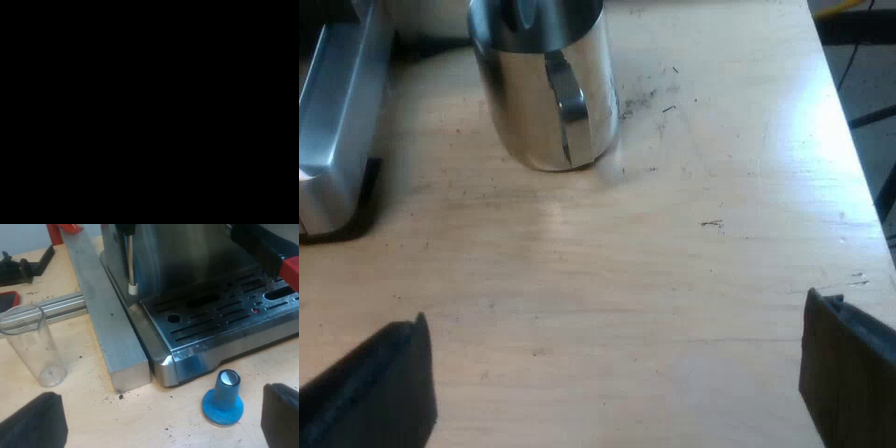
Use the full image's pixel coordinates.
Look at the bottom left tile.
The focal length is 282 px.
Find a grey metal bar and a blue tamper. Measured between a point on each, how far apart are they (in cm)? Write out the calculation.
Grey metal bar: at (105, 312), depth ~ 42.5 cm
Blue tamper: at (223, 399), depth ~ 32.4 cm
Difference in the image plane ~ 18.8 cm
Depth difference = 42.5 - 32.4 = 10.1 cm
Distance = sqrt(difference in the image plane**2 + depth difference**2) = sqrt(18.8**2 + 10.1**2) = 21.3 cm
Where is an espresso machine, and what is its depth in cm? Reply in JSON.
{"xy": [196, 256], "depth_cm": 42.0}
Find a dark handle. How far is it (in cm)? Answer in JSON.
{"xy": [259, 247], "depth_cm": 25.5}
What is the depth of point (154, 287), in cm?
42.7
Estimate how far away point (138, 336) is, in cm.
39.5
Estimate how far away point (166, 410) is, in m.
0.365
